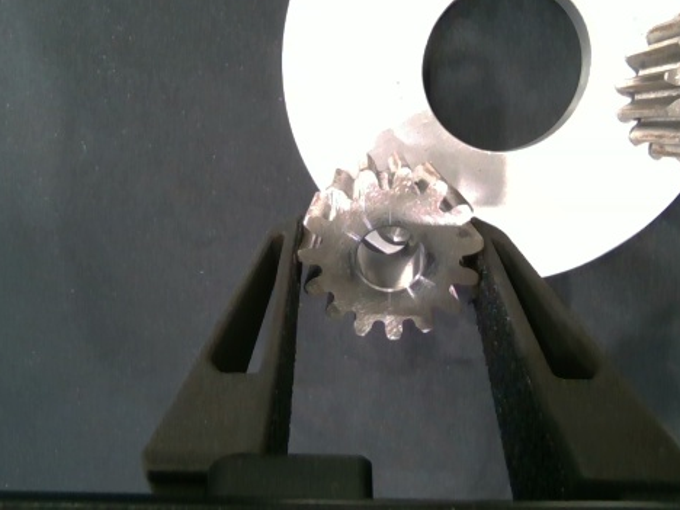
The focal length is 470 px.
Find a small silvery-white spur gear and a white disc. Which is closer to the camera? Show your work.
Small silvery-white spur gear: pixel (391, 233), depth ≈ 11.0 cm
White disc: pixel (571, 191), depth ≈ 15.3 cm
Depths: 11.0 < 15.3
Closer to the camera: small silvery-white spur gear
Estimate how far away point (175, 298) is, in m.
0.178
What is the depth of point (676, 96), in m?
0.113
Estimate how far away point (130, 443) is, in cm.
19.5
